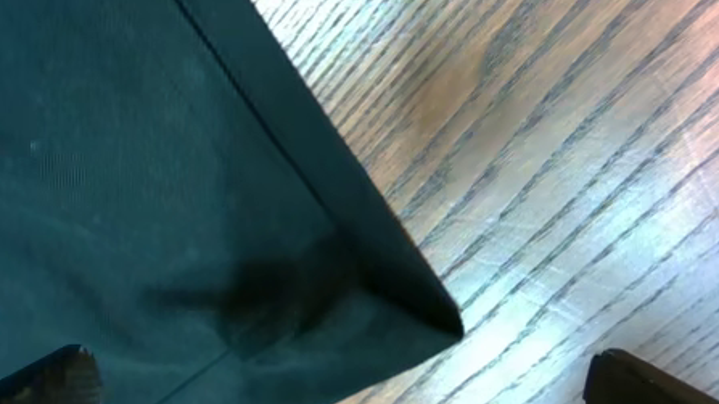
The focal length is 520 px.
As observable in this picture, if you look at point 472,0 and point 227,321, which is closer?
point 472,0

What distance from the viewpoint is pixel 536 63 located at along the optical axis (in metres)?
0.135

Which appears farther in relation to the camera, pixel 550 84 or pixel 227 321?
pixel 227 321

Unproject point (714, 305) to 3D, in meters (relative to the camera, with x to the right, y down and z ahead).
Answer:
(0.102, 0.029, 0.153)

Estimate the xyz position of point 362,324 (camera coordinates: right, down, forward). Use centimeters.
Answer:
(0.1, 3.7, 15.9)

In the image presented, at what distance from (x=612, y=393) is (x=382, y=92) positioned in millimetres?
88

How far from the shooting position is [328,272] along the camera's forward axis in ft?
0.523

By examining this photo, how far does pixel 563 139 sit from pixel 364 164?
54 mm

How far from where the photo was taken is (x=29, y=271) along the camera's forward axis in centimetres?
16.9

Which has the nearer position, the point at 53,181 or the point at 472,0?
the point at 472,0

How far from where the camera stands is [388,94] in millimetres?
141

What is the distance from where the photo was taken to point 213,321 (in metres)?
0.168

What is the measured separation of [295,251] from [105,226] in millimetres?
61

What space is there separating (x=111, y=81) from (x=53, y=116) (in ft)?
0.074

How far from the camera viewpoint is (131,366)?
17.7 centimetres

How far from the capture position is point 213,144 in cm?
14.9

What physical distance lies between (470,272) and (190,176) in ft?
0.288

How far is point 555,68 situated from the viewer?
13.5cm

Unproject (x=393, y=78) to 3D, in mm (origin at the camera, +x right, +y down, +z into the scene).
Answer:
(9, -33, 139)

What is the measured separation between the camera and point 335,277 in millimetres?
160
